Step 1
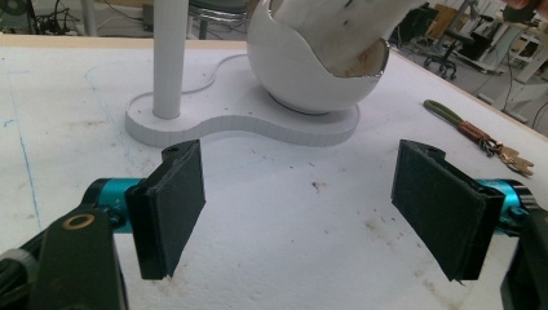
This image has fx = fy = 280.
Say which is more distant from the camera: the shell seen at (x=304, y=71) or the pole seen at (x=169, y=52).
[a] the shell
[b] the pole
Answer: a
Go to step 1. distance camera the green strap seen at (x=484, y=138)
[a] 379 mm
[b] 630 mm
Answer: a
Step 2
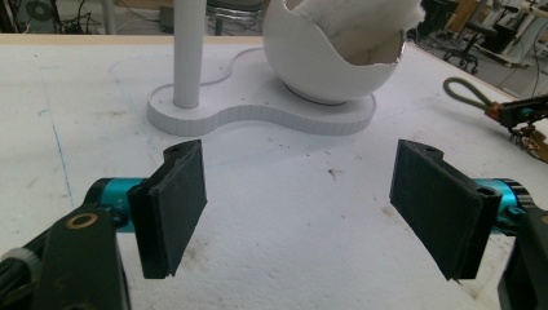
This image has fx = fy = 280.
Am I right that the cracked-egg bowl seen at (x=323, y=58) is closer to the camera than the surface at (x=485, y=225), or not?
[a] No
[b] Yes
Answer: a
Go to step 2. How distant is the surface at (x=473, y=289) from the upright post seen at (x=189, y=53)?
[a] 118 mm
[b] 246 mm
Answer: b
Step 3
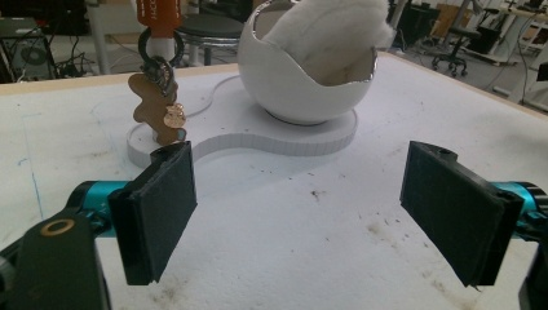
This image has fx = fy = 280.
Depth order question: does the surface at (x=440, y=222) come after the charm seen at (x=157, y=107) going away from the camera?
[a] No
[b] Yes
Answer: a
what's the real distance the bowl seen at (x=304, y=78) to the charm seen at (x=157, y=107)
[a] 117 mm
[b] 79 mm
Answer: a
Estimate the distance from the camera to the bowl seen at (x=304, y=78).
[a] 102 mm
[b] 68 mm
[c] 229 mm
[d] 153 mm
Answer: c
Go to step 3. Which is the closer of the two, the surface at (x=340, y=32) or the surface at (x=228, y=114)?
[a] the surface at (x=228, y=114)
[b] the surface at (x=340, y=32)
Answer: b
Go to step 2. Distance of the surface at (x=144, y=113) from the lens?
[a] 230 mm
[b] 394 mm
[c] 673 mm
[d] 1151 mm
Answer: a
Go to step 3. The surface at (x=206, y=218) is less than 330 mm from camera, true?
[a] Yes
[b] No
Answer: a
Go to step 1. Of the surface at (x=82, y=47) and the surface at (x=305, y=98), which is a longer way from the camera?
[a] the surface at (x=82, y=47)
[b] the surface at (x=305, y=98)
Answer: a
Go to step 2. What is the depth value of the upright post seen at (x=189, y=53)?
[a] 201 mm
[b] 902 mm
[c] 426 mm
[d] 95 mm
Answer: a
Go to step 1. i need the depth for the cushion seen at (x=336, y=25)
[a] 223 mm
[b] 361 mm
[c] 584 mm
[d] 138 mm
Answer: a
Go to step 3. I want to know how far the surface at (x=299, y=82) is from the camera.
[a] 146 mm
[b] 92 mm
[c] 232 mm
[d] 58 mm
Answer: c
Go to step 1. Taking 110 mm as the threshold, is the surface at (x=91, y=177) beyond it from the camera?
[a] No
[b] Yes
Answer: b
